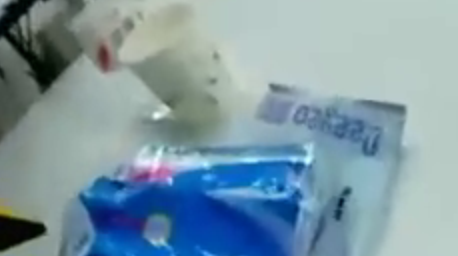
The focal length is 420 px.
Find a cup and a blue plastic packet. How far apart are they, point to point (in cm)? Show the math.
Cup: pixel (167, 53), depth ≈ 27.9 cm
Blue plastic packet: pixel (211, 223), depth ≈ 20.2 cm
Difference in the image plane ≈ 9.9 cm
Depth difference = 27.9 - 20.2 = 7.7 cm
Straight-line distance = √(difference in the image plane² + depth difference²) = √(9.9² + 7.7²) = 12.5 cm
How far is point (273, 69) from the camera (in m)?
0.350
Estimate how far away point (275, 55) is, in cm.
36.5
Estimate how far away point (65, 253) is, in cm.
21.3
